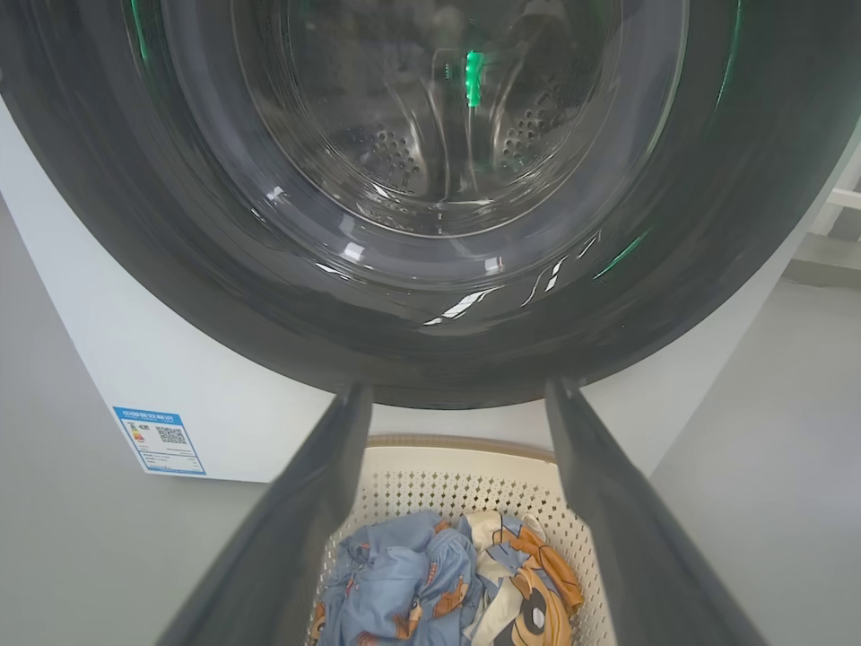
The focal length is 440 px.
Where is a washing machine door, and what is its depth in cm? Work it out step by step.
Position in the image: (122, 207)
Endpoints: (70, 204), (809, 204)
Size in the image = 809 - 70 = 739 px
Actual size ≈ 46.1 cm
Depth = focal length * actual size / size in the image = 440 * 46.1 / 739 = 27.4 cm
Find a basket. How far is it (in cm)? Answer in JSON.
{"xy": [452, 475], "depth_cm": 47.6}
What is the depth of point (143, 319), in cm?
36.5
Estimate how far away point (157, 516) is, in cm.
49.1
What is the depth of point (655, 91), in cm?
26.4
